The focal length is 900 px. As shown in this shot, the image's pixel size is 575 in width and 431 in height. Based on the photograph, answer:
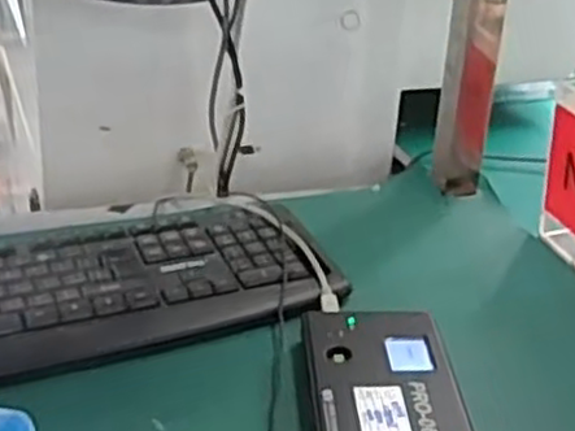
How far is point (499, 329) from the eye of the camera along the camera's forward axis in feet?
2.353

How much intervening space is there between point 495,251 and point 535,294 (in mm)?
60

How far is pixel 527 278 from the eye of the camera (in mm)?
783

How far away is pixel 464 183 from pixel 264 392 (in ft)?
1.277

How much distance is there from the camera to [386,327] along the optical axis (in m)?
0.647

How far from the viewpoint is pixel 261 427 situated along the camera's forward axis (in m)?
0.589

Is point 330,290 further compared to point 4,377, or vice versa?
point 330,290

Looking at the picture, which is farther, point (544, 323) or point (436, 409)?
point (544, 323)

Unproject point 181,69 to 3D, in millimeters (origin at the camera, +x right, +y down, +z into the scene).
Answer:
(-111, -154, 956)

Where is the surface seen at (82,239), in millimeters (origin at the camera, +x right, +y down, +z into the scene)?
(-163, 19, 741)

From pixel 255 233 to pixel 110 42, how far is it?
29.3 centimetres

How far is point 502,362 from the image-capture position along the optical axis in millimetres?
675

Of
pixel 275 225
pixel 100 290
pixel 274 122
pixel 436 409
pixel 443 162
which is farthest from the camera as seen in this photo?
pixel 274 122

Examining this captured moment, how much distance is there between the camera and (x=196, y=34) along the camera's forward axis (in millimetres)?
947

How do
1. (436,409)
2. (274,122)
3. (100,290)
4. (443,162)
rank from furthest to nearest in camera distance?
(274,122), (443,162), (100,290), (436,409)

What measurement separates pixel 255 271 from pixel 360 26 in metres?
0.392

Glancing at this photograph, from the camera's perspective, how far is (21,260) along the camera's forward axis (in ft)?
2.320

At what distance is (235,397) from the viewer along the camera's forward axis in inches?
24.22

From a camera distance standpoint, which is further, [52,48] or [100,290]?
[52,48]

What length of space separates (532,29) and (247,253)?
22.94 inches

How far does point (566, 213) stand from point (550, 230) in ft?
0.131

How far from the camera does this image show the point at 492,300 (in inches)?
29.65

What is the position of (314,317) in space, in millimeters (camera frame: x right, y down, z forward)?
(21, 74, 657)
